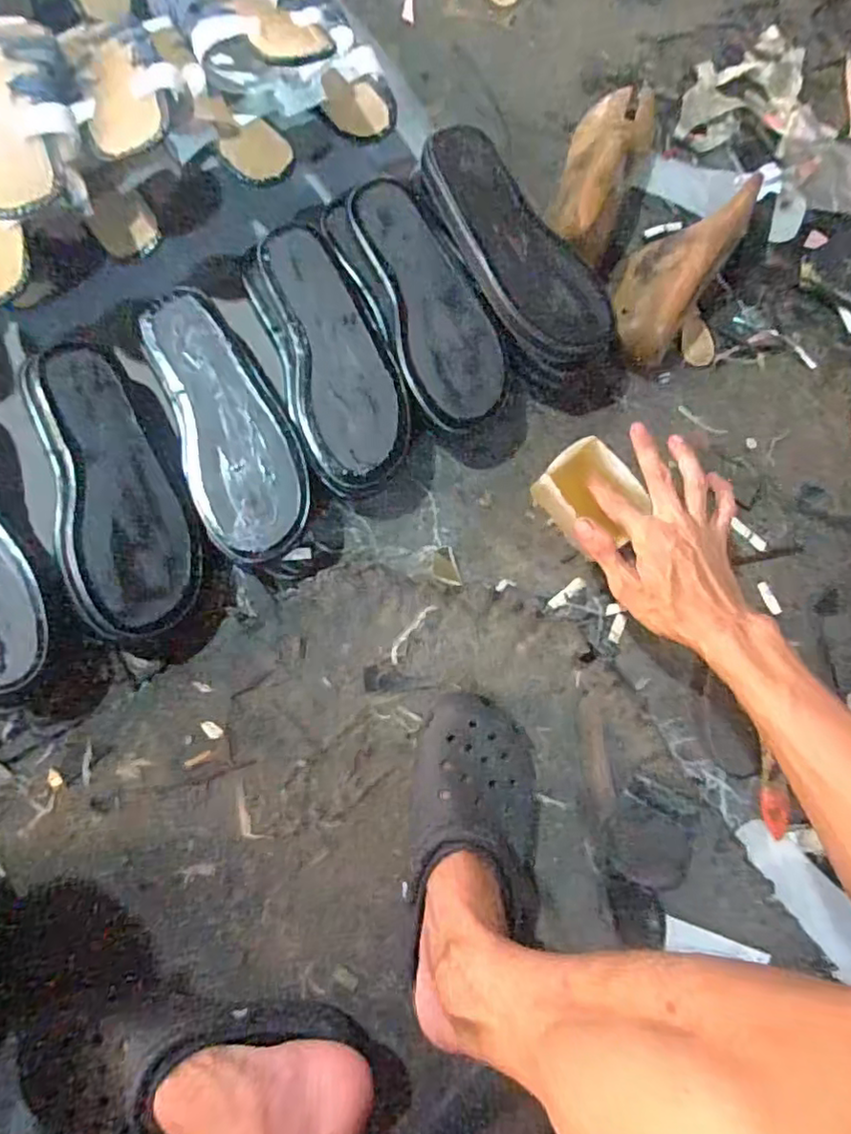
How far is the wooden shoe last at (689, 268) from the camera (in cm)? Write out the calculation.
Edges: (759, 173), (634, 367)
Actual size: about 23.6 cm
Size in the image = sqrt((759 - 634)^2 + (367 - 173)^2) = 231 px
Focal length: about 630 px
Depth = focal length * actual size / size in the image = 630 * 23.6 / 231 = 64.4 cm
